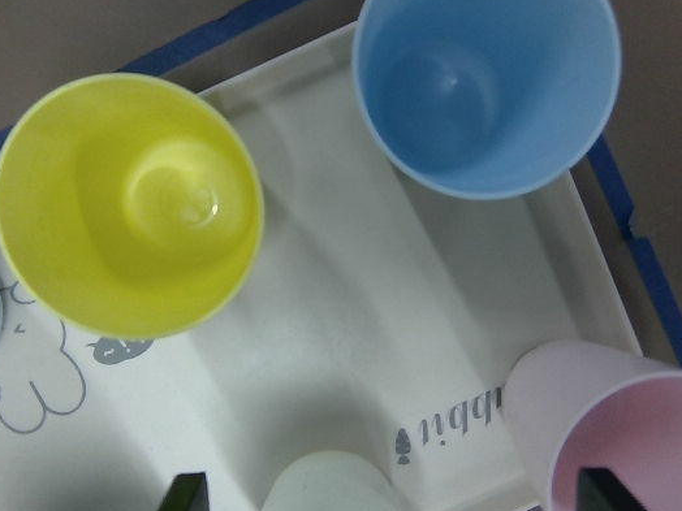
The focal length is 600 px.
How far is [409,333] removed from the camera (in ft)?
0.872

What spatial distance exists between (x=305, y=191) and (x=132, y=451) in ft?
0.457

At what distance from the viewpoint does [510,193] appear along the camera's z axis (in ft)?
0.582

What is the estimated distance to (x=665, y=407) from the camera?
9.06 inches

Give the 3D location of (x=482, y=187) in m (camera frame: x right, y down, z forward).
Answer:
(0.044, -0.021, 0.188)

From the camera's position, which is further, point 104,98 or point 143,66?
point 143,66

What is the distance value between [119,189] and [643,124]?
0.732ft

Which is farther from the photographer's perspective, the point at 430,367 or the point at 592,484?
the point at 430,367

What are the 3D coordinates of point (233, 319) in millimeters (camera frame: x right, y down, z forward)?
(-47, 28, 262)

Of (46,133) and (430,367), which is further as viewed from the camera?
(430,367)

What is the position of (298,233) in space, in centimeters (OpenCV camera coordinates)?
(-1.8, -0.9, 25.8)

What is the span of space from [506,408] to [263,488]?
11.5cm

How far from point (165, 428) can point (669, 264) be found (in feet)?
0.776

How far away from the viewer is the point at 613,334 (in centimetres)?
26.6

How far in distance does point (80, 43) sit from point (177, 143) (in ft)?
0.191

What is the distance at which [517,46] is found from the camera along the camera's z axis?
0.714 ft

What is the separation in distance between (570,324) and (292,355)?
0.124 metres

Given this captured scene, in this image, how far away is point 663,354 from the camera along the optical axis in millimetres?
274

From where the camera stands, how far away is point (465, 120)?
251 millimetres

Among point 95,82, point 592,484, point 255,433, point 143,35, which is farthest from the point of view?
point 255,433

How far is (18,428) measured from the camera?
265mm

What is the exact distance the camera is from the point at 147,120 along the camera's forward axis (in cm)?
21.4

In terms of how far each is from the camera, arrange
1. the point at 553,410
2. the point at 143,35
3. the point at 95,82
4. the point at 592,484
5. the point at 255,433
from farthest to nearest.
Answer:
the point at 255,433 > the point at 143,35 > the point at 553,410 > the point at 95,82 > the point at 592,484
